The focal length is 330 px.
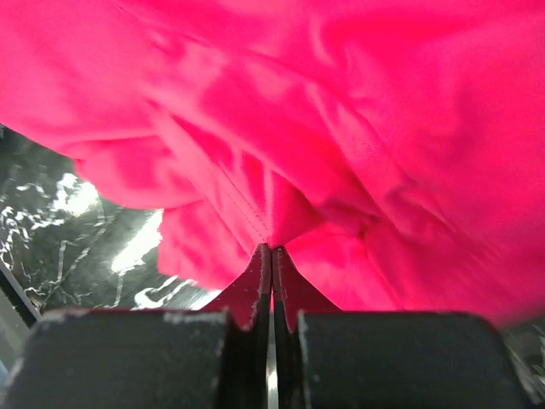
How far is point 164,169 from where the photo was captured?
0.762 ft

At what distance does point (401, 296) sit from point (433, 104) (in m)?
0.10

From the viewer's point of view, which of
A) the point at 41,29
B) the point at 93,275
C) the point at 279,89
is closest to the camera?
the point at 279,89

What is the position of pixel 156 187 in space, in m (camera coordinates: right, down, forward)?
(-0.085, -0.014, 0.235)

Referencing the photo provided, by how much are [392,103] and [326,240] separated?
3.19 inches

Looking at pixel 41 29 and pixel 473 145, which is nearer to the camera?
pixel 473 145

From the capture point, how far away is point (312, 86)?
0.16m

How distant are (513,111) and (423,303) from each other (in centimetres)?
10.3

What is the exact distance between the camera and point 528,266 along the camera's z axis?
0.16 metres

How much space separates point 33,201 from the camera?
347mm

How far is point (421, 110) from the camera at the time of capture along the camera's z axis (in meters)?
0.15

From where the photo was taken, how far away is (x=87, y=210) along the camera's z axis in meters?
0.31

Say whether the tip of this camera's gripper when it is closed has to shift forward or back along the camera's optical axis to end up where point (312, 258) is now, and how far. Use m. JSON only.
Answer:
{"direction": "forward", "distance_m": 0.043}

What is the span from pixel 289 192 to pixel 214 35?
0.350 feet

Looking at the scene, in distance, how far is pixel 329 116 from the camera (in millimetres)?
161

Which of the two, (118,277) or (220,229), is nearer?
(220,229)

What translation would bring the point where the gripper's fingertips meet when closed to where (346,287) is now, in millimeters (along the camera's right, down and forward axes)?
(42, 26, 39)

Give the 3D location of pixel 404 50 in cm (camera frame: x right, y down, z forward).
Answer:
(5.8, -7.1, 15.0)

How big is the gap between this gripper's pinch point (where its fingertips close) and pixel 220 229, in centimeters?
9.7

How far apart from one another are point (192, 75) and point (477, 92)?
150 mm

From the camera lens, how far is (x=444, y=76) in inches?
5.74

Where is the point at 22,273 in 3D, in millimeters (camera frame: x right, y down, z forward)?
(-304, 78, 396)

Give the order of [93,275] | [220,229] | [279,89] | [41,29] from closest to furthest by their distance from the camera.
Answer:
[279,89]
[220,229]
[41,29]
[93,275]

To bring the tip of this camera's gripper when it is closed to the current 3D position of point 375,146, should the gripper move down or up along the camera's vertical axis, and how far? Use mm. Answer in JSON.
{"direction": "up", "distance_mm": 48}

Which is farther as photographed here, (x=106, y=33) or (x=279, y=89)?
(x=106, y=33)

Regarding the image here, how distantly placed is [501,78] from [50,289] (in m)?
0.45

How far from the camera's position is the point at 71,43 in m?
0.26
